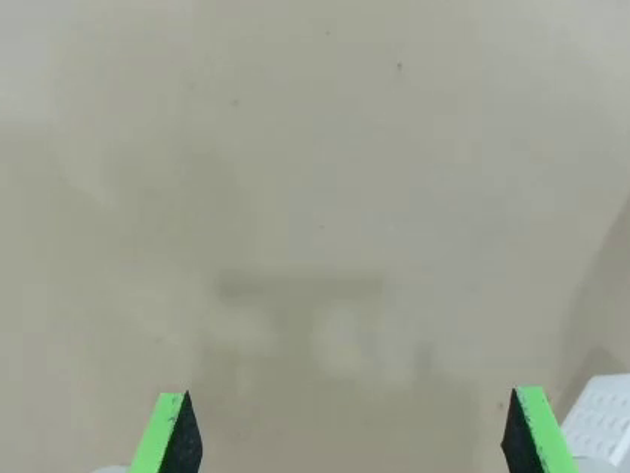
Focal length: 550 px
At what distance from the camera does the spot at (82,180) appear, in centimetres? 26.7
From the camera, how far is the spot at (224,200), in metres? 0.269
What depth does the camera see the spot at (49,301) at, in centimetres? 25.6
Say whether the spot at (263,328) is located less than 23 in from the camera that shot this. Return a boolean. true
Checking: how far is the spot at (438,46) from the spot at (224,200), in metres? 0.145
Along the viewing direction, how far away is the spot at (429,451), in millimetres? 255
